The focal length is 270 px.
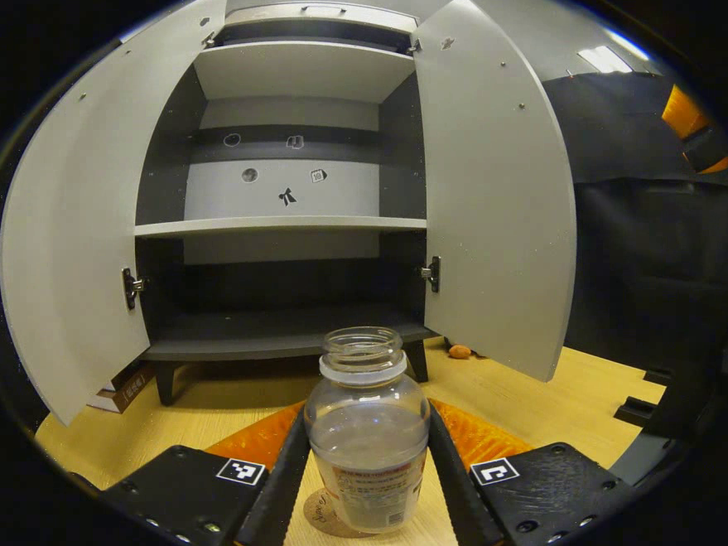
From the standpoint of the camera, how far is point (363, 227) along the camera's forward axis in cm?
37.5

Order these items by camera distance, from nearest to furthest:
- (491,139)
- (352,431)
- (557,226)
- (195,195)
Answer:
(352,431) < (557,226) < (491,139) < (195,195)

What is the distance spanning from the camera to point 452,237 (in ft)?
1.145

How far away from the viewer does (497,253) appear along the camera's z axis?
271 mm

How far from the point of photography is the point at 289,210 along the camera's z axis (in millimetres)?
579

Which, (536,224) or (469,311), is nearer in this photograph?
(536,224)

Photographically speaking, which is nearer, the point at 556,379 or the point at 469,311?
the point at 469,311

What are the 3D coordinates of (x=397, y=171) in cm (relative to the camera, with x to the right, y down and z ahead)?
(6.9, -24.8, 52.4)

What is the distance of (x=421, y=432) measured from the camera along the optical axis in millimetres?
97

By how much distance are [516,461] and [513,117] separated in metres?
0.338

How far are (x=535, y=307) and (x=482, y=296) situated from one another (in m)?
0.080

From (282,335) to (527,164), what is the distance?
1.379 feet

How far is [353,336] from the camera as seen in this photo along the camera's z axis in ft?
0.394

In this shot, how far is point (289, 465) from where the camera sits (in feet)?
0.253

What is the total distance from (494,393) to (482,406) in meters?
0.052

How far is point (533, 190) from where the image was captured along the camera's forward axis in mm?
213

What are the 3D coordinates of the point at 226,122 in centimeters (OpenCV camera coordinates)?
(-34.0, -42.9, 48.8)

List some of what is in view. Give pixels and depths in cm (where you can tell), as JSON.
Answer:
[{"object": "grey cabinet", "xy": [288, 226], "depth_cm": 32.7}, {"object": "flat box", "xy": [122, 386]}, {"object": "round coaster", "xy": [326, 514]}]
